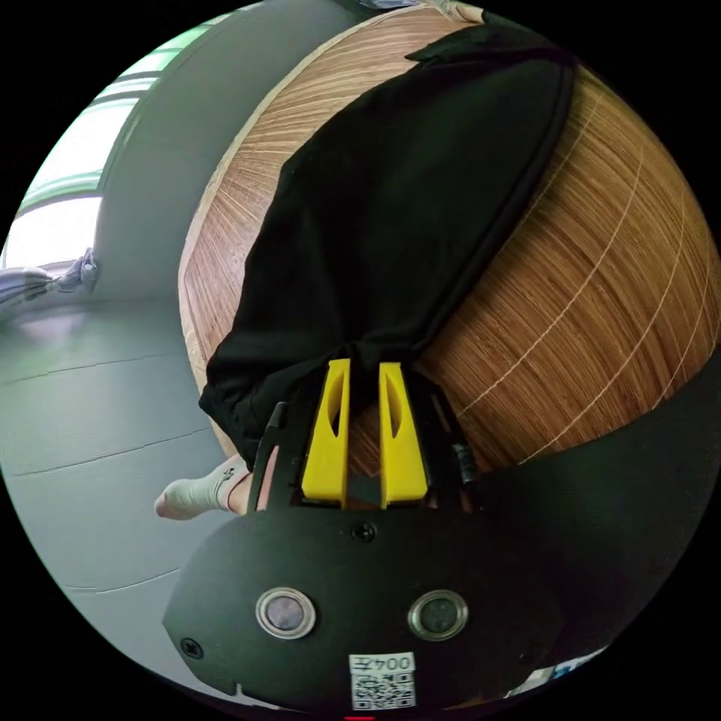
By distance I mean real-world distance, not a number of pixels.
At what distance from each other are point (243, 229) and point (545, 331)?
53.1cm

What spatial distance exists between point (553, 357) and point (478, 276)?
8.7 centimetres

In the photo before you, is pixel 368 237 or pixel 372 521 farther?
pixel 368 237

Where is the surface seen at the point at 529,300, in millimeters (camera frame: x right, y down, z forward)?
(126, -51, 126)

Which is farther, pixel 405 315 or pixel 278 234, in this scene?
pixel 278 234

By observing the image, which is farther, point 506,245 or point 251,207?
point 251,207

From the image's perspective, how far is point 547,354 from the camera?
0.407ft

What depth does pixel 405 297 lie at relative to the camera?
0.178 metres

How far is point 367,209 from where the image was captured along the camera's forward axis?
0.595ft

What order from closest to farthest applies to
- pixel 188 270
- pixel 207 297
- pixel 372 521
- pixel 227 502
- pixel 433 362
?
pixel 372 521 → pixel 433 362 → pixel 227 502 → pixel 207 297 → pixel 188 270

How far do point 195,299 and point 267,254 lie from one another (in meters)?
0.500

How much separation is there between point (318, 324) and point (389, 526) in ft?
0.716

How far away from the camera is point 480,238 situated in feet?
0.431

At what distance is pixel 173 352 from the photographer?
1.121 metres

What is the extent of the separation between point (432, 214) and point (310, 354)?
194 mm

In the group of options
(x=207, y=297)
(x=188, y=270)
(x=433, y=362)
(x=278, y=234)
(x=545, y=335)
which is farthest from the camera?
(x=188, y=270)

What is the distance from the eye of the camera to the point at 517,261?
12.5cm

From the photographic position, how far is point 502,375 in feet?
0.480

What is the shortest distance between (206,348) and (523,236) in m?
0.645

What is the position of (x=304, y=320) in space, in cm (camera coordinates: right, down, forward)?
(-7.2, -5.7, 24.6)

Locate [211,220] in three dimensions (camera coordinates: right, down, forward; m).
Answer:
(-0.493, -0.475, 0.474)

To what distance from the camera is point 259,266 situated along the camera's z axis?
0.787ft

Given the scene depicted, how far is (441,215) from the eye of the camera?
146 millimetres
